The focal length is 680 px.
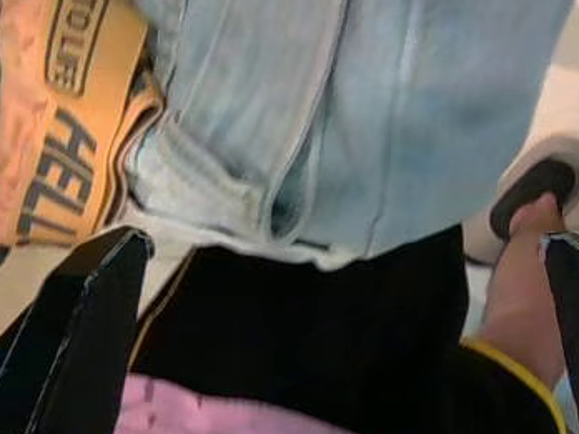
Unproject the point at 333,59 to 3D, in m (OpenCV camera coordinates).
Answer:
(0.012, -0.044, 0.187)

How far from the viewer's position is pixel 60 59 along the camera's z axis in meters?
0.217

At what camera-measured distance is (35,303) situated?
3.39 inches

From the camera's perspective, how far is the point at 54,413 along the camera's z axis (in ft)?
0.248

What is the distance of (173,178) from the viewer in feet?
0.741

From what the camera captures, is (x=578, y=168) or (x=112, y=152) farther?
(x=578, y=168)

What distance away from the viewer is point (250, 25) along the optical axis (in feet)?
0.641

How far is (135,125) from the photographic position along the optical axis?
0.226 meters

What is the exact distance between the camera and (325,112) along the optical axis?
7.77 inches

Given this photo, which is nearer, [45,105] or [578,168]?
[45,105]

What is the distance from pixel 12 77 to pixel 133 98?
0.041 m

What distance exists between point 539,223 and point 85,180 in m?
0.753

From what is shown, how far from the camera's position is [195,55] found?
0.695ft

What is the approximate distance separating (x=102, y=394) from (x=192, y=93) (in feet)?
0.457

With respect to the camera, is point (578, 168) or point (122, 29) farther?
point (578, 168)

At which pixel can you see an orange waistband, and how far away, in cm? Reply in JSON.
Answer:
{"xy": [70, 120], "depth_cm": 22.5}

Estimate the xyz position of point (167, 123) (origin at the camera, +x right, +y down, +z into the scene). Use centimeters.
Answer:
(-4.0, -3.1, 22.0)

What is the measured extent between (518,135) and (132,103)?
124mm
